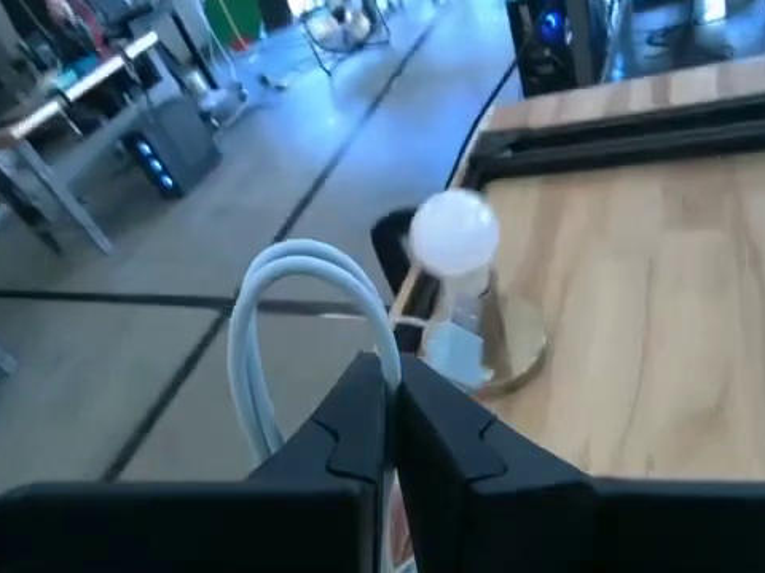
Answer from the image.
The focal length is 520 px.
will need to grip the white bulb near (456, 229), how wide is it
In inches, please.
Answer: Roughly 2.2 inches.
